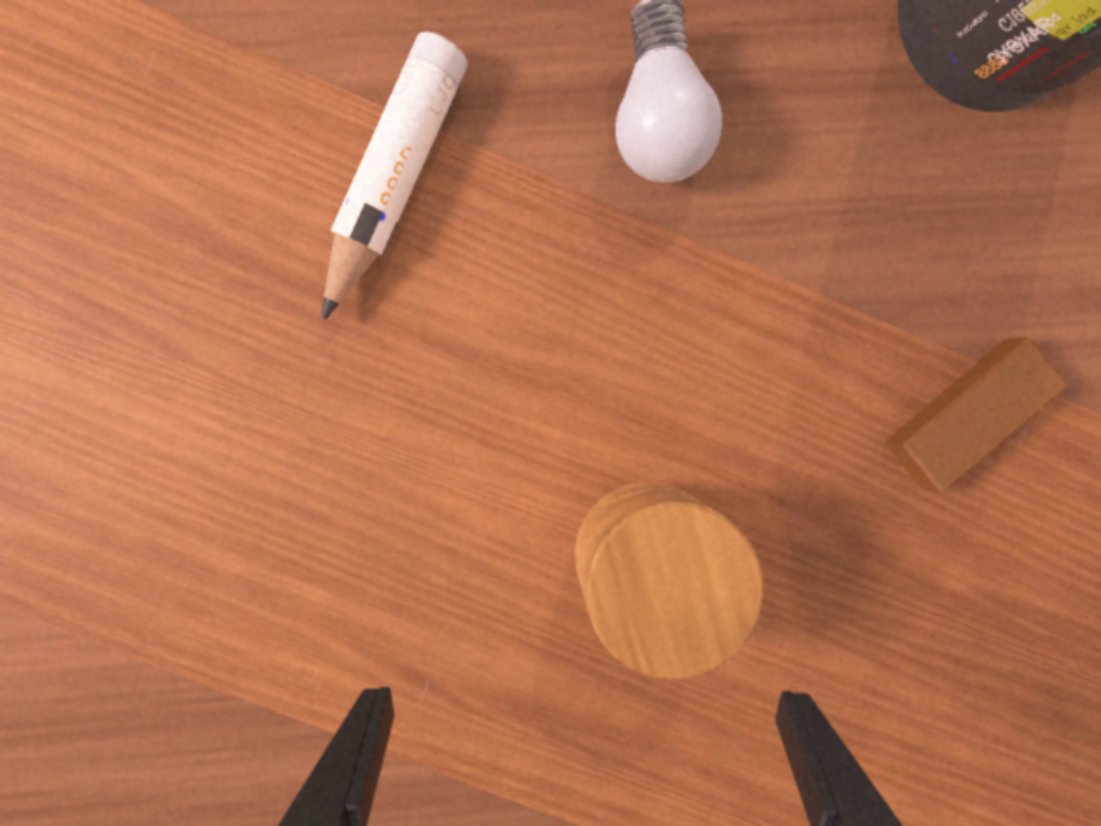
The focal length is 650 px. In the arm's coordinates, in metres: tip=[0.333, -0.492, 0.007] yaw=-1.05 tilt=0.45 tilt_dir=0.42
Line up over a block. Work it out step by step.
Block: at (976, 413)
Where the gripper would land: (557, 558)
Offset right in the picture ≈ 0.140 m
Offset up in the picture ≈ 0.051 m
Picture right, in the arm's axes = (cos(yaw), sin(yaw)) = (cos(-1.05), sin(-1.05)) = (0.498, -0.867)
Picture up, in the arm's axes = (-sin(yaw), cos(yaw)) = (0.867, 0.498)
Move = offset right × picture right + offset up × picture up = 0.140 × (0.498, -0.867) + 0.051 × (0.867, 0.498) = (0.114, -0.096) m
Target = tip + move = (0.333, -0.492) + (0.114, -0.096) = (0.447, -0.588) m
Length of the move = √(0.114² + (-0.096)²) = 0.149 m
Lined up to begin with (within 0.02 m)? 0.149 ≥ 0.02, so no
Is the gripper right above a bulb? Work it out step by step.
Bulb: at (666, 98)
Where the gripper would land: (557, 558)
Offset right in the picture ≈ 0.030 m
Offset up in the picture ≈ 0.145 m
Picture right, in the arm's axes = (cos(yaw), sin(yaw)) = (cos(-1.05), sin(-1.05)) = (0.498, -0.867)
Picture up, in the arm's axes = (-sin(yaw), cos(yaw)) = (0.867, 0.498)
Move = offset right × picture right + offset up × picture up = 0.030 × (0.498, -0.867) + 0.145 × (0.867, 0.498) = (0.141, 0.046) m
Target = tip + move = (0.333, -0.492) + (0.141, 0.046) = (0.474, -0.446) m
Length of the move = √(0.141² + 0.046²) = 0.148 m
Lined up (within 0.02 m)? 0.148 ≥ 0.02, so no
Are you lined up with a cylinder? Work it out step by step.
Cylinder: at (668, 580)
Where the gripper would land: (557, 558)
Offset right in the picture ≈ 0.029 m
Offset up in the picture ≈ 0.005 m, ignoring height (the point only appears below the landing spot because of the viewpoint)
Picture right, in the arm's axes = (cos(yaw), sin(yaw)) = (cos(-1.05), sin(-1.05)) = (0.498, -0.867)
Picture up, in the arm's axes = (-sin(yaw), cos(yaw)) = (0.867, 0.498)
Move = offset right × picture right + offset up × picture up = 0.029 × (0.498, -0.867) + 0.005 × (0.867, 0.498) = (0.019, -0.023) m
Target = tip + move = (0.333, -0.492) + (0.019, -0.023) = (0.352, -0.515) m
Length of the move = √(0.019² + (-0.023)²) = 0.030 m
Lined up (within 0.02 m)? 0.030 ≥ 0.02, so no
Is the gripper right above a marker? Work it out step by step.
Marker: at (393, 162)
Where the gripper would land: (557, 558)
Offset right in the picture ≈ -0.052 m
Offset up in the picture ≈ 0.130 m
Picture right, in the arm's axes = (cos(yaw), sin(yaw)) = (cos(-1.05), sin(-1.05)) = (0.498, -0.867)
Picture up, in the arm's axes = (-sin(yaw), cos(yaw)) = (0.867, 0.498)
Move = offset right × picture right + offset up × picture up = -0.052 × (0.498, -0.867) + 0.130 × (0.867, 0.498) = (0.087, 0.110) m
Target = tip + move = (0.333, -0.492) + (0.087, 0.110) = (0.420, -0.382) m
Length of the move = √(0.087² + 0.110²) = 0.140 m
Lined up (within 0.02 m)? 0.140 ≥ 0.02, so no
